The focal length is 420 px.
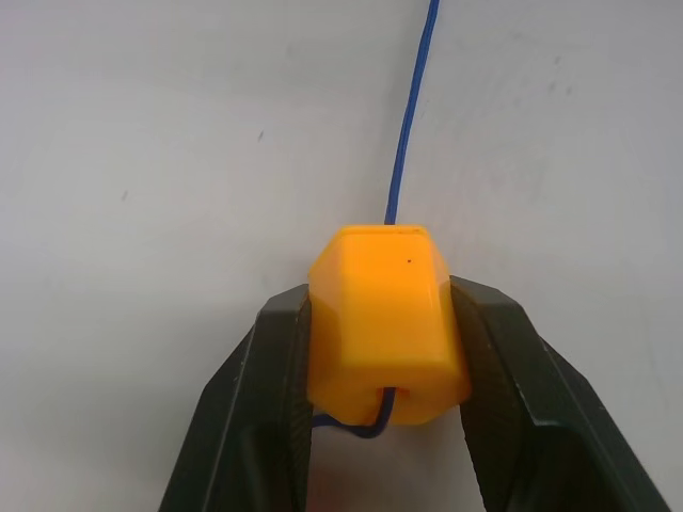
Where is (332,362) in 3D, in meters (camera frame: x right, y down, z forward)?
(-0.001, 0.020, 0.076)

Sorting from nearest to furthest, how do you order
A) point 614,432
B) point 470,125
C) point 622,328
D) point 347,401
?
point 614,432 → point 347,401 → point 622,328 → point 470,125

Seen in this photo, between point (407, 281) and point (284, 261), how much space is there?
0.041 m

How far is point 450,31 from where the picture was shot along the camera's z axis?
0.137 metres

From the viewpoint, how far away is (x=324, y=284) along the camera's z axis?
0.088m

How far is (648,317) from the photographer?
0.335ft

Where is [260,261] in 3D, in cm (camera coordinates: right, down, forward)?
(-2.1, 0.2, 11.3)

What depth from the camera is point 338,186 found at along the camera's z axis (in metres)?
0.118

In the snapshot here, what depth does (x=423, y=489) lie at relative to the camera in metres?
0.085

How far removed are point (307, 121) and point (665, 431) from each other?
0.120m

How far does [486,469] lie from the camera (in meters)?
0.071

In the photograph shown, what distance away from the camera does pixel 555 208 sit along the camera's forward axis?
0.115 meters

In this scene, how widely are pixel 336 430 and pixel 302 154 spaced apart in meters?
0.075

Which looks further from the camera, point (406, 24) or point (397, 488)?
point (406, 24)

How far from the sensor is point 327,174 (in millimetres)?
120

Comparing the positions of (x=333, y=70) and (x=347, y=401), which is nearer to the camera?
(x=347, y=401)

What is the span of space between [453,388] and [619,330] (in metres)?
0.054

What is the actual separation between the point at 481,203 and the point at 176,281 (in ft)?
0.281

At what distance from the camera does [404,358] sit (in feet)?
0.241

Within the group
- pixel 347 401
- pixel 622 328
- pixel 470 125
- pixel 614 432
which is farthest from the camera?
pixel 470 125

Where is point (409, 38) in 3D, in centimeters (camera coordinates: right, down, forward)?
(2.2, -6.7, 13.1)

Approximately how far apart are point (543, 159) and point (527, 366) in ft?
0.255

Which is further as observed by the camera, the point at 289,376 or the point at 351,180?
the point at 351,180
